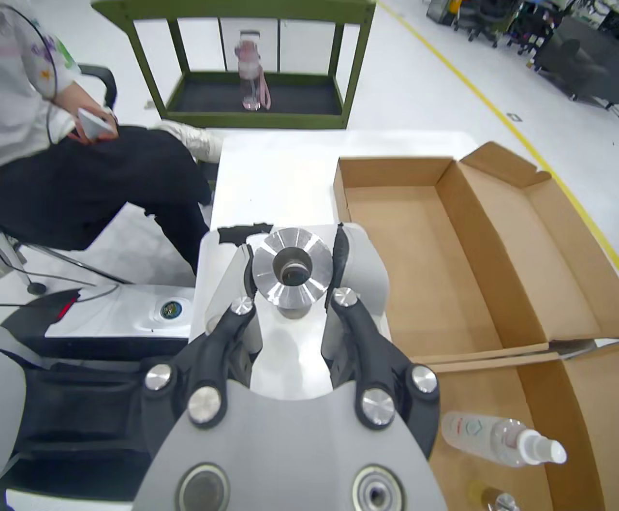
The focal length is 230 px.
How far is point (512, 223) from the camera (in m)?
0.349
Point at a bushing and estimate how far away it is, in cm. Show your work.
Location: (271, 273)
Edges: (263, 240), (321, 296)
Size in the image = √((321 - 263)² + (296 - 240)²) = 81 px
True size ≈ 3.8 cm
Distance from the camera = focal length × true size / size in the image = 230 × 3.8 / 81 = 10.8 cm
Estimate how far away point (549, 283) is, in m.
0.299
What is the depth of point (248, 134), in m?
0.522
